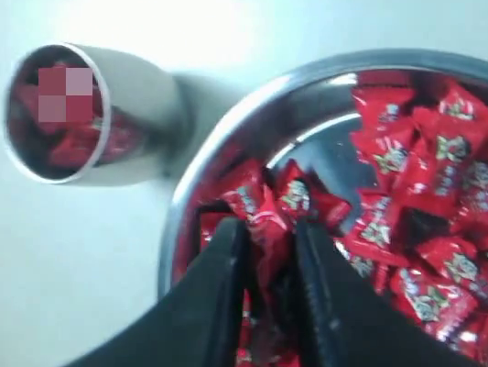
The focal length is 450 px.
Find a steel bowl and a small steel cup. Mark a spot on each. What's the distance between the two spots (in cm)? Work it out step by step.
Steel bowl: pixel (302, 117), depth ≈ 23.0 cm
Small steel cup: pixel (137, 90), depth ≈ 22.2 cm
Offset in the image plane ≈ 8.2 cm
Depth offset = 23.0 - 22.2 = 0.8 cm
Straight-line distance = √(offset in the image plane² + depth offset²) = √(8.2² + 0.8²) = 8.2 cm
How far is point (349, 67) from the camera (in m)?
0.199
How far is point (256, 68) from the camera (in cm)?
25.5
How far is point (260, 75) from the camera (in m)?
0.254
